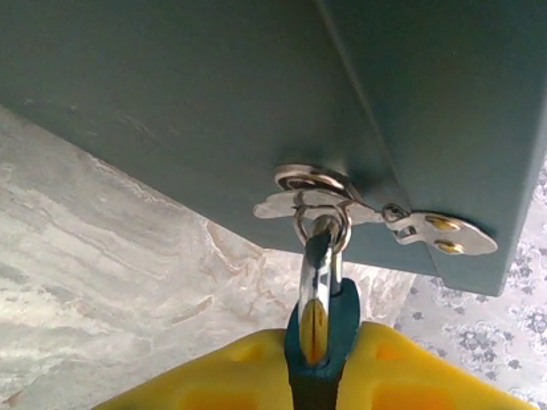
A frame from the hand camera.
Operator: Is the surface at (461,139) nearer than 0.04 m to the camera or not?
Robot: no
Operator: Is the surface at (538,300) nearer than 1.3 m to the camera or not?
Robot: yes
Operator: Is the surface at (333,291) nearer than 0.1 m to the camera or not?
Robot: yes
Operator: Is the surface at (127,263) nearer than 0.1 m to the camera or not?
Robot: no
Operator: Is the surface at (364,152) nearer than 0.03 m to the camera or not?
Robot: no
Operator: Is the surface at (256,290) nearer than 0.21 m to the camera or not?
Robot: no
